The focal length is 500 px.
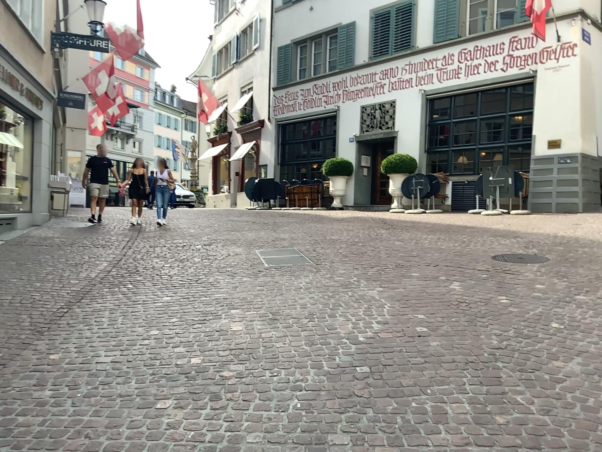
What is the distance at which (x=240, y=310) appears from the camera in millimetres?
4750

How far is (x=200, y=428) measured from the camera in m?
2.66

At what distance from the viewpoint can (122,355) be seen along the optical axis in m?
3.70

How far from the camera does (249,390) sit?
3090 mm

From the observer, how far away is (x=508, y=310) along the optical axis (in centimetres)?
458

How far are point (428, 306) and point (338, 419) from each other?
231 centimetres

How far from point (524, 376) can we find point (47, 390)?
303cm

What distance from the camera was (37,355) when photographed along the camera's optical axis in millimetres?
3717

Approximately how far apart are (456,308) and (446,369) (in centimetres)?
146

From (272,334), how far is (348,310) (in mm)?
920

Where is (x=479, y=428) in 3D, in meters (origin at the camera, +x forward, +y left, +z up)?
(2.63, -0.96, -1.06)

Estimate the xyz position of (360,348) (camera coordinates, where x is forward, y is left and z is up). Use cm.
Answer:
(375, -48, -91)

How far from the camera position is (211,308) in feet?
15.9

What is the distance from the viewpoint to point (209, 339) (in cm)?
400

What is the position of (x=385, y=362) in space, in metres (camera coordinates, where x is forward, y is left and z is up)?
(3.47, -0.62, -0.94)

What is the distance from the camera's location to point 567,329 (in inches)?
160

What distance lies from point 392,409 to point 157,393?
1419 mm
